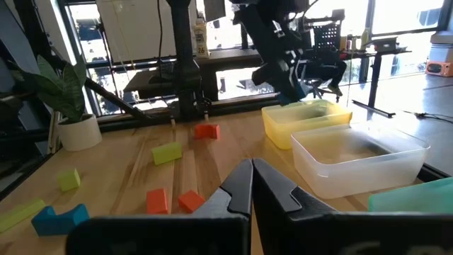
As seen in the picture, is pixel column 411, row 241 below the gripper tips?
yes
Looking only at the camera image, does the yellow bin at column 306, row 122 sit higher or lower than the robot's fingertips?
higher
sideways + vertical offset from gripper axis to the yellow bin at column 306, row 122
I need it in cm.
15.2 centimeters to the right, then 10.6 centimeters down
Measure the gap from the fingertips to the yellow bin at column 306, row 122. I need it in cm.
41.7 centimeters
